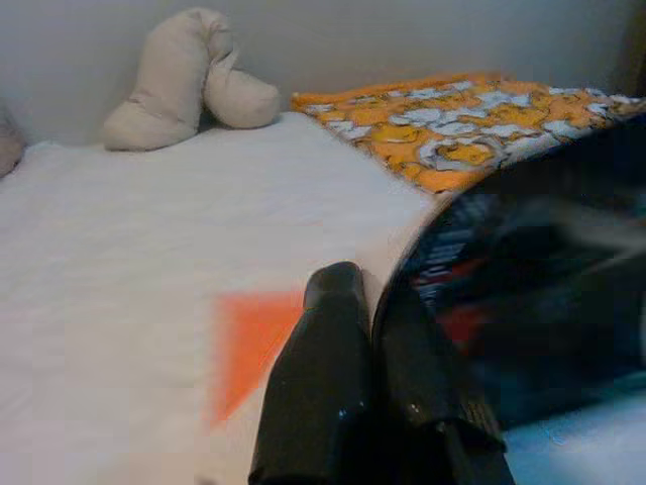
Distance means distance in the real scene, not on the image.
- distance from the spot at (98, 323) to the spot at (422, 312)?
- 46 cm
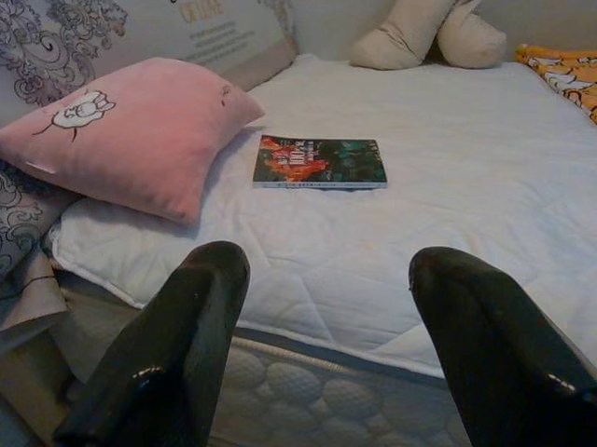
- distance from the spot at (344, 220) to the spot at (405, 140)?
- 30 cm
